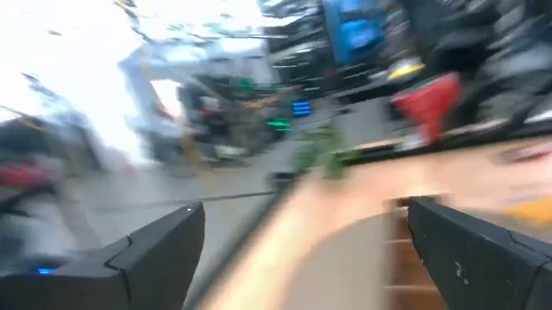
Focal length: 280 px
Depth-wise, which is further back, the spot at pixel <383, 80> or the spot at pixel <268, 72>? The spot at pixel <268, 72>.
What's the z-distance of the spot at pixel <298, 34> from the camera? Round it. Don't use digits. Four hundred sixty-six centimetres.
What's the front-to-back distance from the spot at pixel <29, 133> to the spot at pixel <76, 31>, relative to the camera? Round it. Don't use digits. One hundred eighty centimetres.
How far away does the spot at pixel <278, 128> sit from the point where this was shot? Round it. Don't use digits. Four hundred ninety-nine centimetres.
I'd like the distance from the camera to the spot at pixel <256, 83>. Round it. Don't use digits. Four hundred eighty-four centimetres.
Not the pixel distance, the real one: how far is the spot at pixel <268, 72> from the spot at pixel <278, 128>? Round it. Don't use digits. Ninety-eight centimetres.
